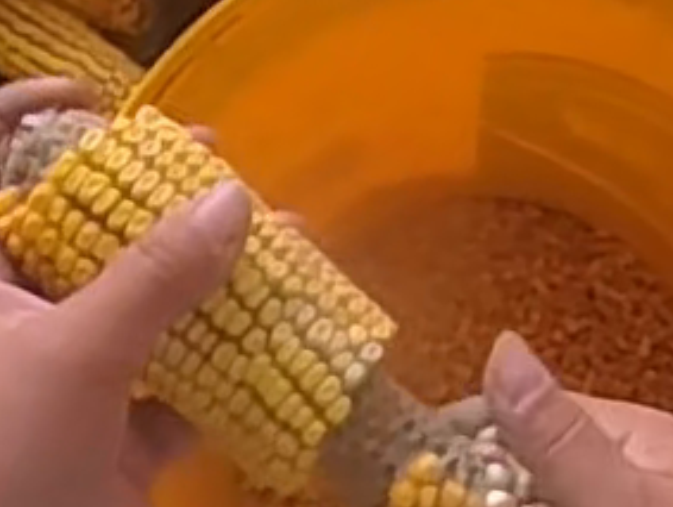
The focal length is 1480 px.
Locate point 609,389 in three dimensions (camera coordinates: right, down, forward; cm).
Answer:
(14.5, 7.2, 78.2)

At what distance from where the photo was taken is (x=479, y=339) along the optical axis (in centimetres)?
77.0

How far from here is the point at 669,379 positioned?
31.15 inches

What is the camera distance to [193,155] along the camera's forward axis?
36.7cm

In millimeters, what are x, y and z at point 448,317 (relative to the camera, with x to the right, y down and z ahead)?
(59, 33, 774)

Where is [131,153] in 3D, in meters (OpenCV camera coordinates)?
(-0.048, -0.024, 0.358)

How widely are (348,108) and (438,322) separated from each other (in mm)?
186

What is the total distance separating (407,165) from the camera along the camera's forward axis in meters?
0.719

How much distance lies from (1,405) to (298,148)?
33.6 cm

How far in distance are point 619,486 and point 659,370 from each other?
0.462 metres

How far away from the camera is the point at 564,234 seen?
2.615 ft

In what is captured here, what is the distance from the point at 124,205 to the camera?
353 millimetres

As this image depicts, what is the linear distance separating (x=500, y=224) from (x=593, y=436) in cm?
45.5

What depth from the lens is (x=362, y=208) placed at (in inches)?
29.54

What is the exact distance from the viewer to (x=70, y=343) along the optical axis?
1.061 ft

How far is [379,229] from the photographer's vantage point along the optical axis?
78.1 cm

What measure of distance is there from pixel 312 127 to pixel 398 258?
6.73 inches

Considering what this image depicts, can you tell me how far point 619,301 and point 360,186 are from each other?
0.165 meters
